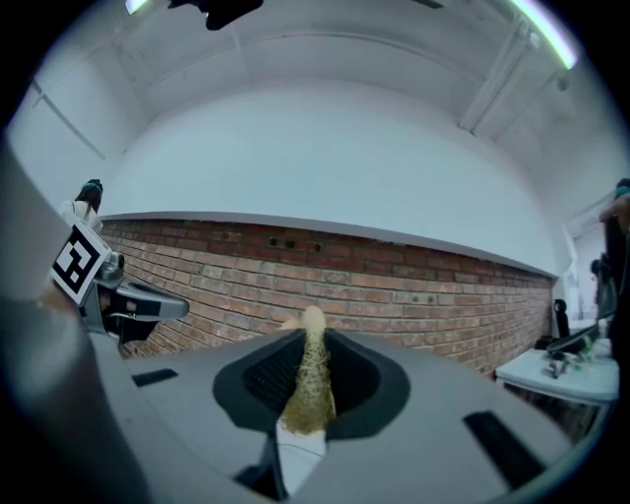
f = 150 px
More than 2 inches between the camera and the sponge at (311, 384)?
Yep
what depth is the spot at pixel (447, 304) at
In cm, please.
About 55.0 centimeters.
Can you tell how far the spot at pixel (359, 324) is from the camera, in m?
It's 0.535 meters away.
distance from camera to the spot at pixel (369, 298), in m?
Roughly 0.563 meters.
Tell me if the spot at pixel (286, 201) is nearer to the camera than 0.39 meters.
Nope
